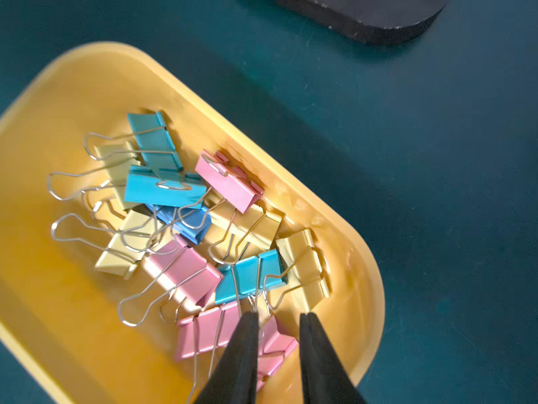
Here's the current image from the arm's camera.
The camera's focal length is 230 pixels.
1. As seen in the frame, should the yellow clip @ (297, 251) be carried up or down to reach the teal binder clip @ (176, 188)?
Up.
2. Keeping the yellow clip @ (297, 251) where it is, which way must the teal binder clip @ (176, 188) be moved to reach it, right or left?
Right.
